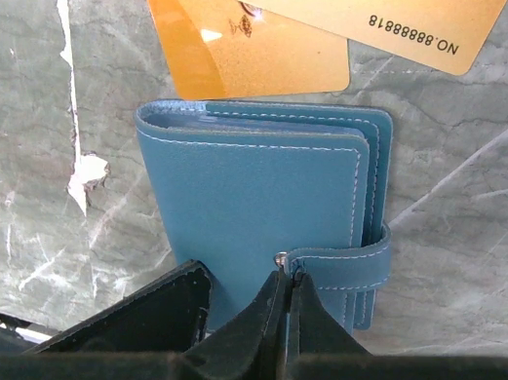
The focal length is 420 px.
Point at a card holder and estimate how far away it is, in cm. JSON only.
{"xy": [269, 170], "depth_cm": 12.9}
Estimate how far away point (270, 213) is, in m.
0.139
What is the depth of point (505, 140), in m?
0.128
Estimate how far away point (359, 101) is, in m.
0.127
